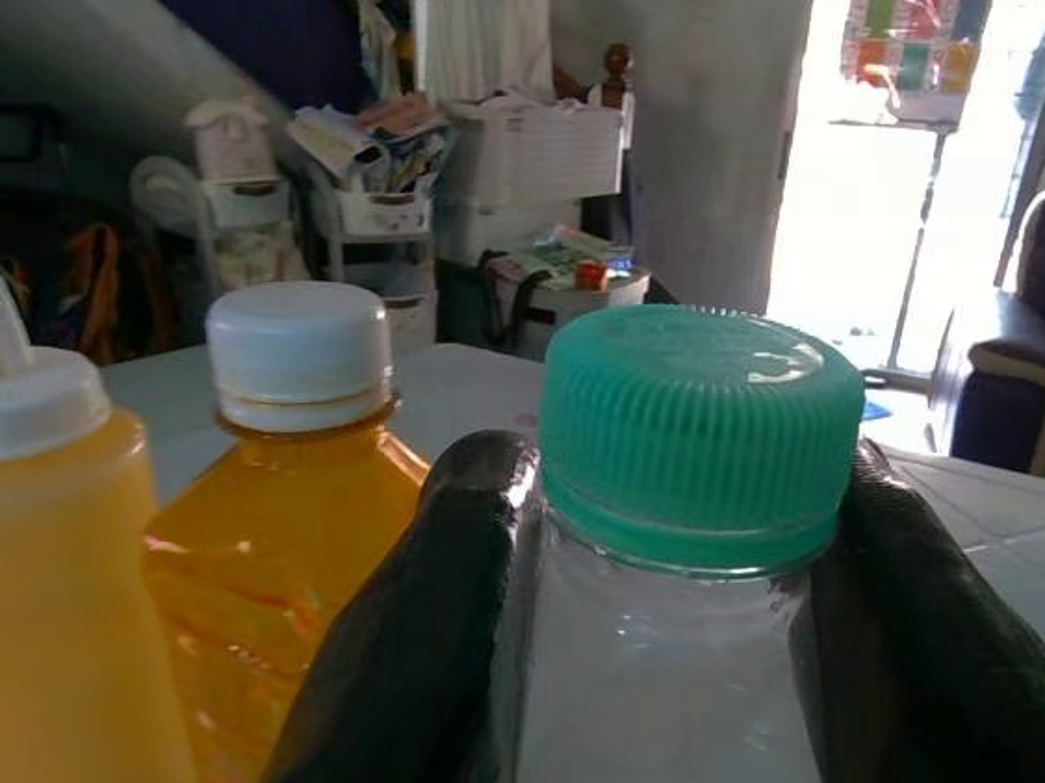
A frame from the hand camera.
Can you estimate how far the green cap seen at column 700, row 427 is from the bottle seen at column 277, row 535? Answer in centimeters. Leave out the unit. 9.1
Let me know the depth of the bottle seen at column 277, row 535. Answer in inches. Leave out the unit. 5.0
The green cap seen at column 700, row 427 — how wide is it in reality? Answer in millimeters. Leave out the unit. 29
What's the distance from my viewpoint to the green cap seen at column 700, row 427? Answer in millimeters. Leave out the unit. 63
